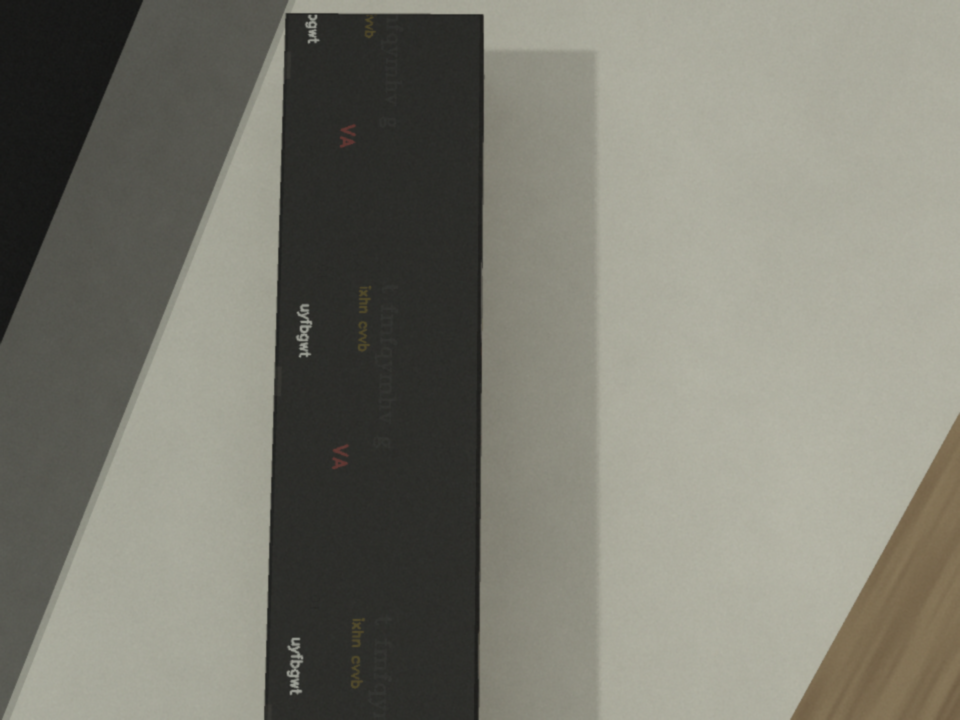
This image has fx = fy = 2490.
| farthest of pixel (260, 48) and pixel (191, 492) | pixel (260, 48) |
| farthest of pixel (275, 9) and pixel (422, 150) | pixel (275, 9) |
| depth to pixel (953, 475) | 21 inches |
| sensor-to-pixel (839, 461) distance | 21 inches |
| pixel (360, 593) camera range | 20 inches |
